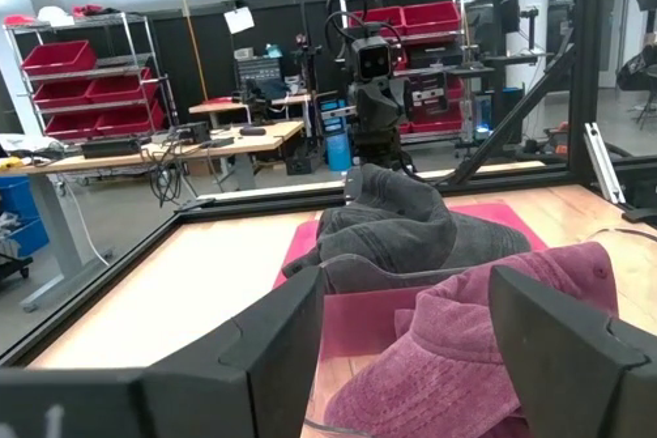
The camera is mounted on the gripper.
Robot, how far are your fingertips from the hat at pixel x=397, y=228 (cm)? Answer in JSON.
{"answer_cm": 25.9}
